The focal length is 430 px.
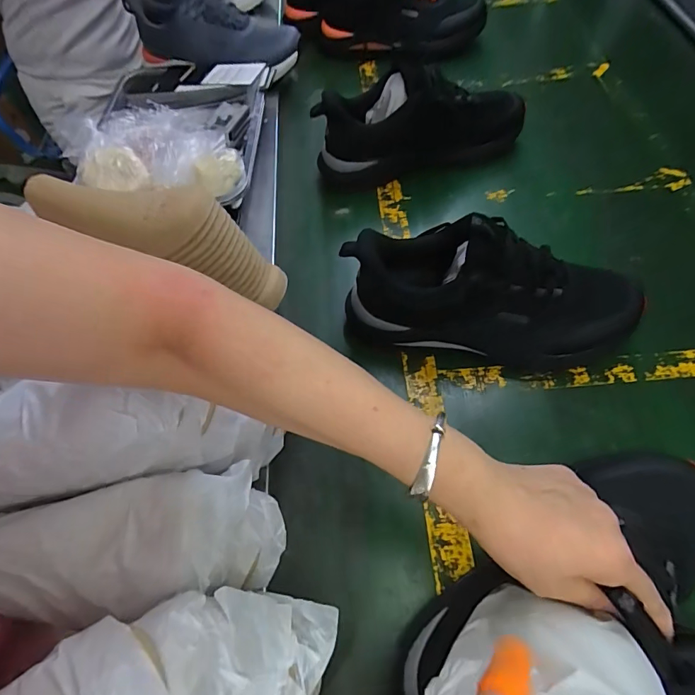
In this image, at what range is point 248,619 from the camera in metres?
0.277

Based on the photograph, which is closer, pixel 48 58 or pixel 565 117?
pixel 565 117

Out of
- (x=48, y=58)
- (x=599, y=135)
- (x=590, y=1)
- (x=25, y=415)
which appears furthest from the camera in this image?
(x=48, y=58)

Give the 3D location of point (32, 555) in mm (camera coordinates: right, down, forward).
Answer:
(-231, 153, 312)

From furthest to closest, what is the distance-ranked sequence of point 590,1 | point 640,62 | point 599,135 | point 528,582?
point 590,1, point 640,62, point 599,135, point 528,582

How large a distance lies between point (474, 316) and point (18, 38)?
1.191 m

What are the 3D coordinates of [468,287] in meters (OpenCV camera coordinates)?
(0.118, -0.059, 0.418)

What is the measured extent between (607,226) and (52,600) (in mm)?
733

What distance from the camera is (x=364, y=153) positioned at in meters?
0.614

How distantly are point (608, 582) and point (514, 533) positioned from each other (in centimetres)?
5.8

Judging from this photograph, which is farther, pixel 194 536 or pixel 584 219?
pixel 584 219

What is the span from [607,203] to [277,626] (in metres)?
0.657

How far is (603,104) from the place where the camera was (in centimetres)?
70.5

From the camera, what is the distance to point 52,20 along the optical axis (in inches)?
35.06

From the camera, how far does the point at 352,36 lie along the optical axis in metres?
0.792

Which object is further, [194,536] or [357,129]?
[357,129]

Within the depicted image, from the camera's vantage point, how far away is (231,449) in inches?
14.13

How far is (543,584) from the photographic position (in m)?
0.251

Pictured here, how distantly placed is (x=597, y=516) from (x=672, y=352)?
341 mm

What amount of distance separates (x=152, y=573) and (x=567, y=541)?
270 millimetres

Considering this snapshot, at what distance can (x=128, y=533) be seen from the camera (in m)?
0.311

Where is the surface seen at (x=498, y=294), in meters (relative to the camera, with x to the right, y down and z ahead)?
(0.148, -0.051, 0.416)

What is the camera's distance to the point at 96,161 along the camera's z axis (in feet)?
1.923
